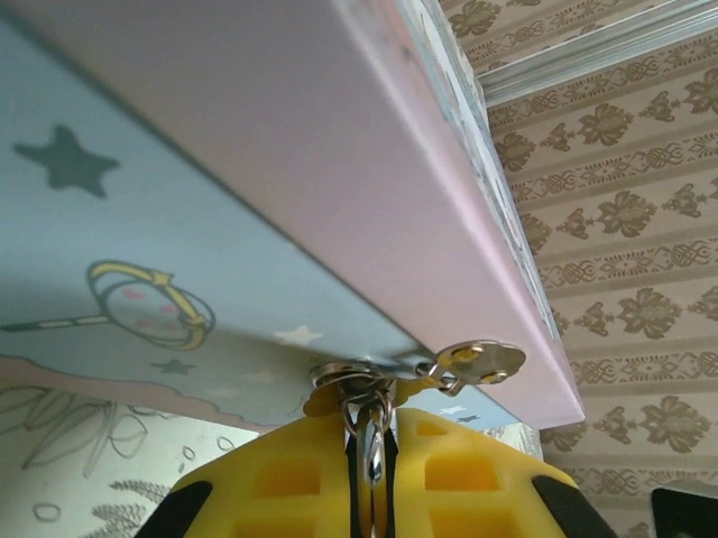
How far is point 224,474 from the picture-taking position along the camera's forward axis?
66 mm

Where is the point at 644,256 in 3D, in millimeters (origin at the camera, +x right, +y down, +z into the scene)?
(385, -19, 592)

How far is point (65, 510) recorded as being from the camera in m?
0.090

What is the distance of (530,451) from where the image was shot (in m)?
0.507

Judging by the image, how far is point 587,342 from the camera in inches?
23.93

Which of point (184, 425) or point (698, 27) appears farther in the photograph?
point (698, 27)

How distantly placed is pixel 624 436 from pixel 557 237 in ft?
0.939

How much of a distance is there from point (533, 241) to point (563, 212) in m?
0.061

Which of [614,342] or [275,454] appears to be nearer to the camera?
[275,454]

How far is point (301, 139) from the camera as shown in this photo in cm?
3.8

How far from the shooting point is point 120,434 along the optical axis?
0.103m

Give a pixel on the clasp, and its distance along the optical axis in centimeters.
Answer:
(479, 362), 7.7 centimeters

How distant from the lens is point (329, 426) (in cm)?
8.2

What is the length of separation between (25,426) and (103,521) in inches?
1.11

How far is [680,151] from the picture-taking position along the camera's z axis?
0.592m

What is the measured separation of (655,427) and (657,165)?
0.353 meters

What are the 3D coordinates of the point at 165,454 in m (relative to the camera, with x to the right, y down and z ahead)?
(-0.051, 0.048, 0.112)
